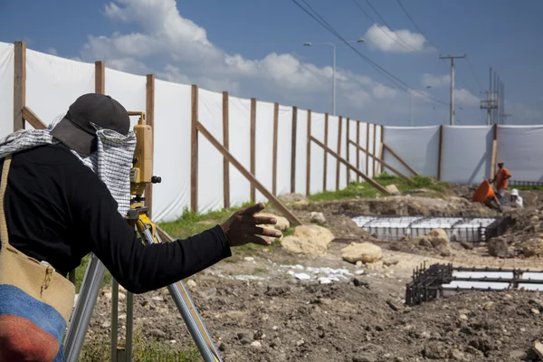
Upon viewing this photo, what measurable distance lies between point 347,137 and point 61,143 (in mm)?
22011

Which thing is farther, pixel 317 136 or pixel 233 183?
pixel 317 136

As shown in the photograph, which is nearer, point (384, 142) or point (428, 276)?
point (428, 276)

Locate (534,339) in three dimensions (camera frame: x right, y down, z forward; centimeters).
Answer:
(186, 112, 470)

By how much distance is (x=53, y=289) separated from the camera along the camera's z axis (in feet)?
6.39

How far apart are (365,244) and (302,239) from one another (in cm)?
97

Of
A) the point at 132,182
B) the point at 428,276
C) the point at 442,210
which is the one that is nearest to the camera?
the point at 132,182

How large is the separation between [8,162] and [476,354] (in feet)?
11.7

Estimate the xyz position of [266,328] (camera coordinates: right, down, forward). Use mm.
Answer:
(-38, 1143, 5133)

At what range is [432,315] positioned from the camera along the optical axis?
18.2 ft

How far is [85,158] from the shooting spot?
2039 mm

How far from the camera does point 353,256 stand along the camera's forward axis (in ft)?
29.9

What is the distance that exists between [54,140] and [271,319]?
3726mm

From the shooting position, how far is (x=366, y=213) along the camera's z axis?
16.3 metres

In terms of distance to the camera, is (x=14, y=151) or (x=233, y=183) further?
(x=233, y=183)

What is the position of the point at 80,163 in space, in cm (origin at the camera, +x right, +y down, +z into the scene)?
(-57, -5, 197)

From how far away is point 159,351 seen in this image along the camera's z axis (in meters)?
4.18

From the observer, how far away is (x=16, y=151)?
6.48ft

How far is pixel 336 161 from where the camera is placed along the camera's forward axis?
22.0m

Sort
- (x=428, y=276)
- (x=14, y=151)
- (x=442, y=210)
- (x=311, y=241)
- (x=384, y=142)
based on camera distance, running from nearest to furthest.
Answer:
(x=14, y=151) → (x=428, y=276) → (x=311, y=241) → (x=442, y=210) → (x=384, y=142)

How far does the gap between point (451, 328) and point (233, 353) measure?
1751 millimetres

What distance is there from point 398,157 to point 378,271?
18705 millimetres

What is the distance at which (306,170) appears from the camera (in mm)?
18703
